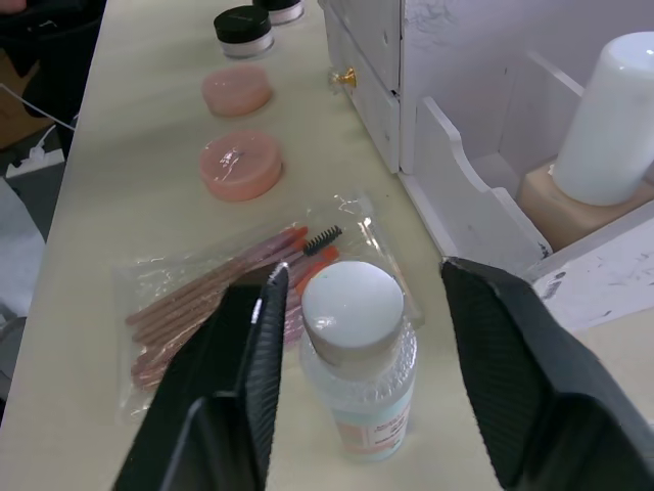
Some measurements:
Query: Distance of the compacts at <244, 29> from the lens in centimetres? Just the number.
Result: 34.6
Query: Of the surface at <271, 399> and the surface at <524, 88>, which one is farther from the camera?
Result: surface at <524, 88>
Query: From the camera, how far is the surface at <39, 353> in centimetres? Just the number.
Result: 19.4
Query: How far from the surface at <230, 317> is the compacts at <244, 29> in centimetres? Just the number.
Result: 34.3
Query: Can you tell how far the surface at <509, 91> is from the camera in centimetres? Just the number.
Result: 19.8
